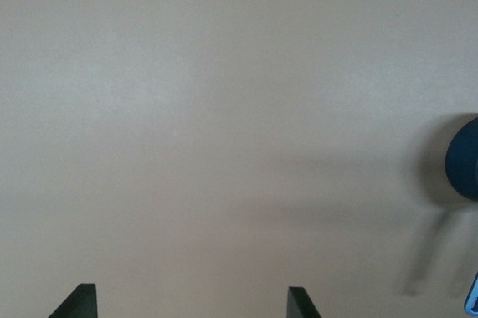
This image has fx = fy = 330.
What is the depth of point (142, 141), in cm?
58.8
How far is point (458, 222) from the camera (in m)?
0.60
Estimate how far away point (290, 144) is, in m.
0.58
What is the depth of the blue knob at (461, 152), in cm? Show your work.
Physical size ≈ 11.5 cm
Endpoints: (461, 128), (461, 194)
Size in the image = 194 - 128 = 66 px
Distance = focal length × physical size / size in the image = 330 × 11.5 / 66 = 57.5 cm
